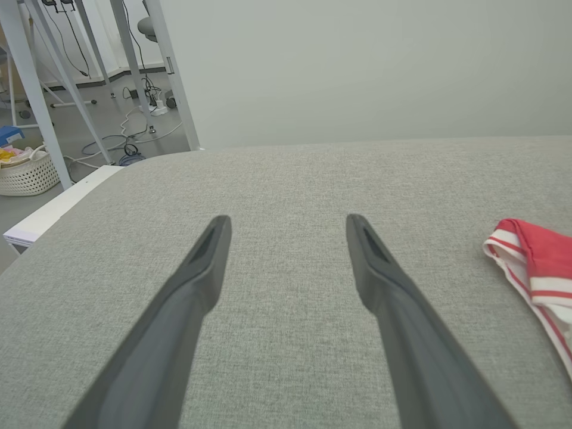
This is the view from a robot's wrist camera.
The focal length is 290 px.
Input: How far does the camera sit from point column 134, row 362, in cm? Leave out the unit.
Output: 5.6
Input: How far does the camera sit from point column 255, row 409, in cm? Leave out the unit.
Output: 16.7
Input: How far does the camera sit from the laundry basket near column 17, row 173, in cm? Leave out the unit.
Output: 107.7
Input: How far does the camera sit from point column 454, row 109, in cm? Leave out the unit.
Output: 59.9
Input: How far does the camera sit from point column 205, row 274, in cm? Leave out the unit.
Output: 7.8
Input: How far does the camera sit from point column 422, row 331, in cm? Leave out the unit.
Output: 6.7
